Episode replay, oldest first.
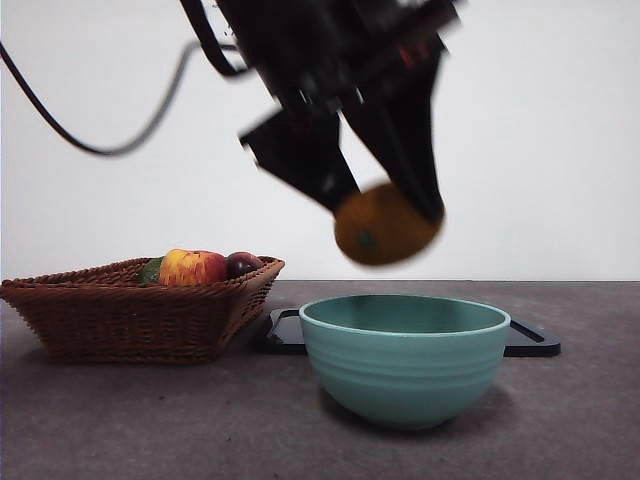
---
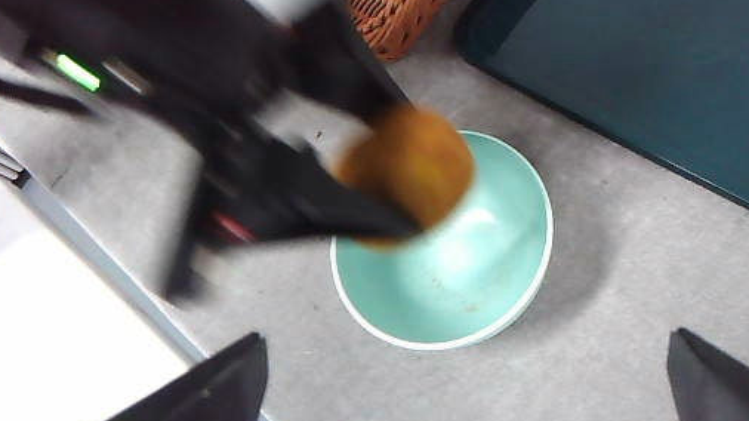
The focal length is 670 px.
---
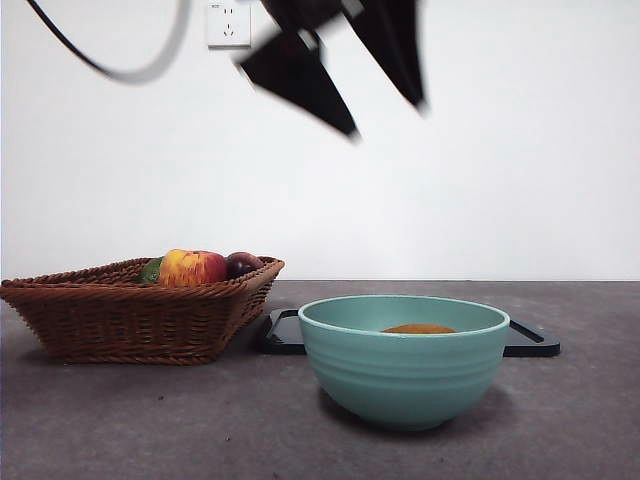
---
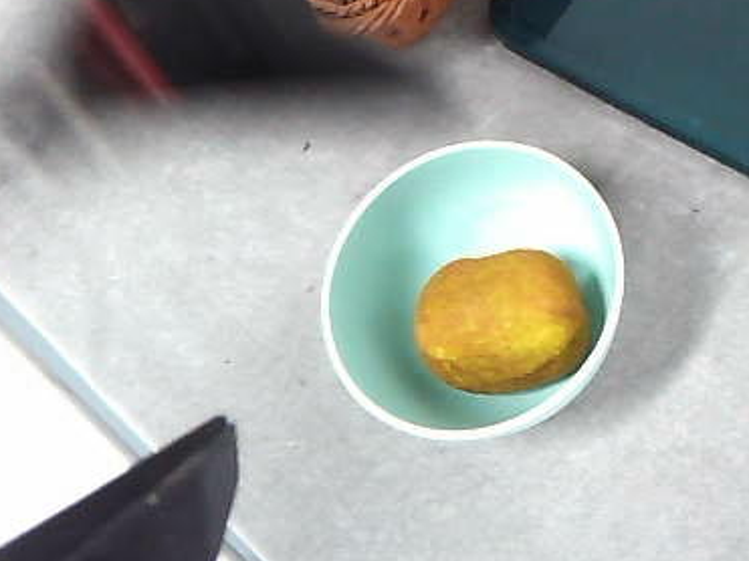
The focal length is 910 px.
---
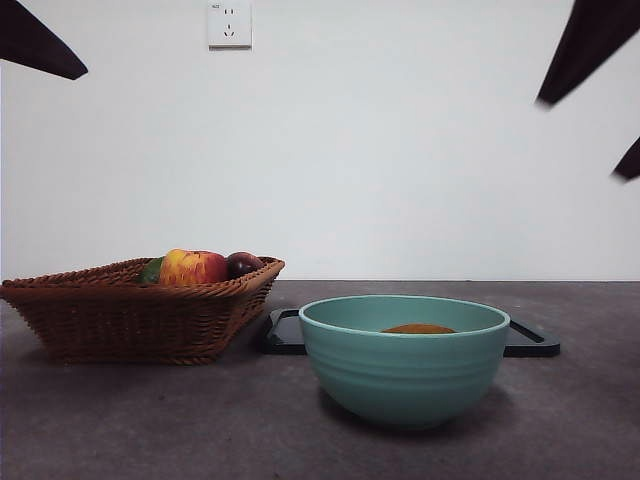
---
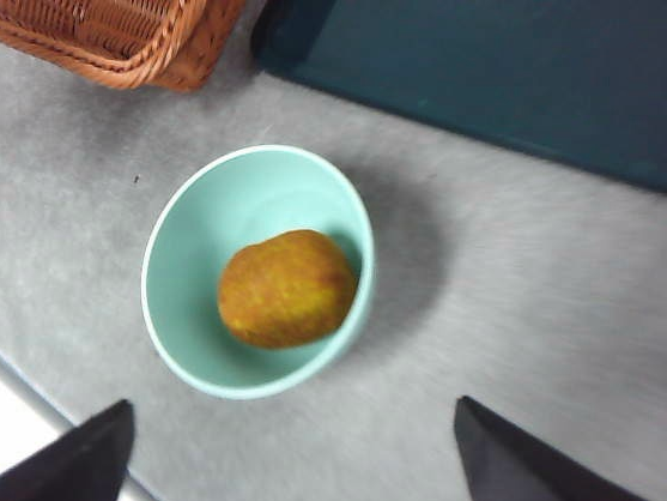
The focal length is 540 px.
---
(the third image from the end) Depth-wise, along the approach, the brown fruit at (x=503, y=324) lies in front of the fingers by 0.205 meters.
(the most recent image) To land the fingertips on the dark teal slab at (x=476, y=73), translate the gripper 0.095 meters to the right, 0.073 meters up and 0.201 meters forward.
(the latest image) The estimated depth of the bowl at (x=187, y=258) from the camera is 0.299 meters.
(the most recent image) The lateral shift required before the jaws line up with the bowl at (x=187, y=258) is 0.059 meters to the left.
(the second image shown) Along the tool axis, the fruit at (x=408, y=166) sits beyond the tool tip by 0.152 meters.
